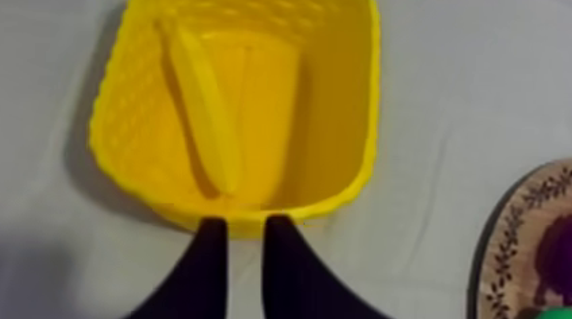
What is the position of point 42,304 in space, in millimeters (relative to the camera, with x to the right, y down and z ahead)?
(-197, 122, 383)

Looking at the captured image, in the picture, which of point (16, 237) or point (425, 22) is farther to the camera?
point (425, 22)

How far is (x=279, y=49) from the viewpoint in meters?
0.52

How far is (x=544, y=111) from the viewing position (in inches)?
21.94

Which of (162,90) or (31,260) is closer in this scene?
(31,260)

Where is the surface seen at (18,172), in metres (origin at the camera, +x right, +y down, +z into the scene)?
(-0.239, 0.014, 0.424)

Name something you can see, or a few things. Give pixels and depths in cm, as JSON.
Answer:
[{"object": "banana", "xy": [208, 116], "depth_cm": 45.4}, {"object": "yellow basket", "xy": [352, 82], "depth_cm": 41.2}]

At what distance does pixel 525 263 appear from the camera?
46.4 centimetres

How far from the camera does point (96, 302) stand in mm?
395

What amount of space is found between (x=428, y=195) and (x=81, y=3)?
405 millimetres

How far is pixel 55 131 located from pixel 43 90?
0.156ft

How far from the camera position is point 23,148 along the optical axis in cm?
43.4

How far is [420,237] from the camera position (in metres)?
0.47

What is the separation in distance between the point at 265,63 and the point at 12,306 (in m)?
0.33

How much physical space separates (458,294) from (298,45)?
28.6 centimetres

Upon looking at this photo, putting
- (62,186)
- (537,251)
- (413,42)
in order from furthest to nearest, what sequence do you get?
(413,42) > (537,251) > (62,186)

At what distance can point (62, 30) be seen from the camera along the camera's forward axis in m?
0.49

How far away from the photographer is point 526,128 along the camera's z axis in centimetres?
54.2
